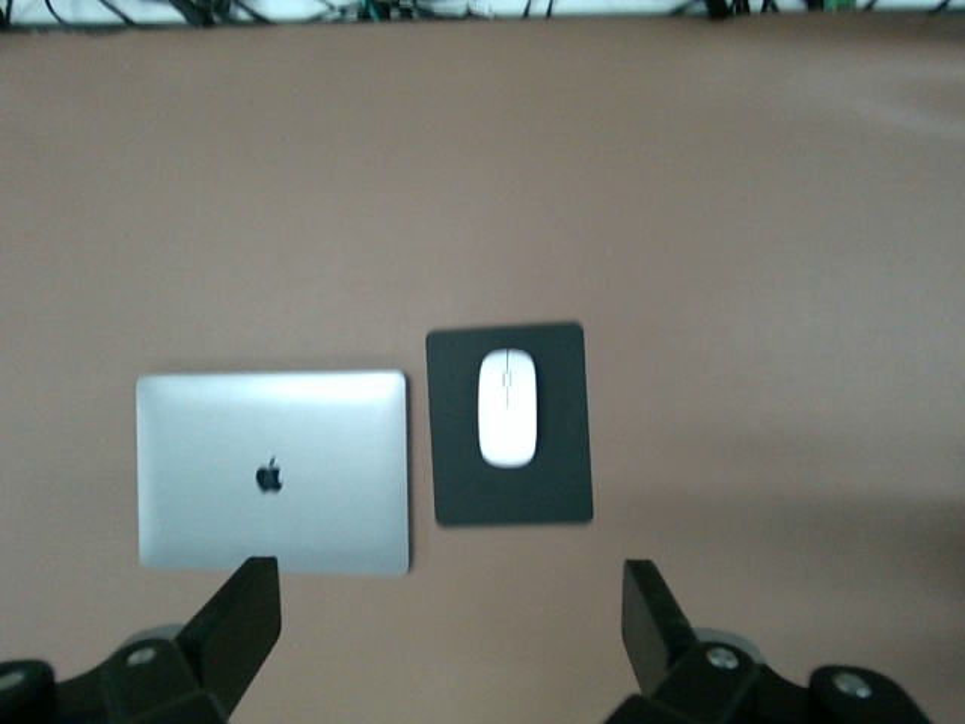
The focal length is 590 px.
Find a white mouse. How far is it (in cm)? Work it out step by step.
Location: (507, 370)
Endpoints: (507, 349), (507, 468)
Apparent size = 468 - 349 = 119 px
Physical size ~ 12.1 cm
Distance = focal length * physical size / apparent size = 590 * 12.1 / 119 = 60.0 cm
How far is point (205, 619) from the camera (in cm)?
11.7
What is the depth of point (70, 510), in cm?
65.3
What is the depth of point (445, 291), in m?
0.611
